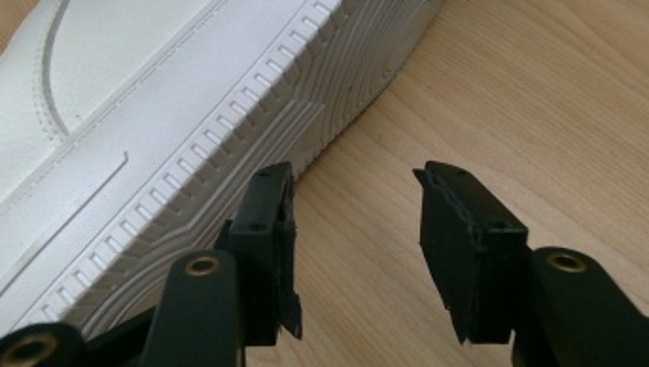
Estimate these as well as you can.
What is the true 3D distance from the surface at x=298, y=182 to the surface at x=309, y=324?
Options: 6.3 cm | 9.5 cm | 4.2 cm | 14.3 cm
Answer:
6.3 cm
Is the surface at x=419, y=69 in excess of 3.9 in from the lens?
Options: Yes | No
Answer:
Yes
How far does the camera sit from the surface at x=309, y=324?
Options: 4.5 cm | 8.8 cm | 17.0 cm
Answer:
17.0 cm
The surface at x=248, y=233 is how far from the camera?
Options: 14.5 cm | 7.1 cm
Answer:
7.1 cm
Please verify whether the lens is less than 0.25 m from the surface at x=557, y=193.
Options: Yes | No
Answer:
Yes
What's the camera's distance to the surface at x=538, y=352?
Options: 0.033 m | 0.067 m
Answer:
0.067 m
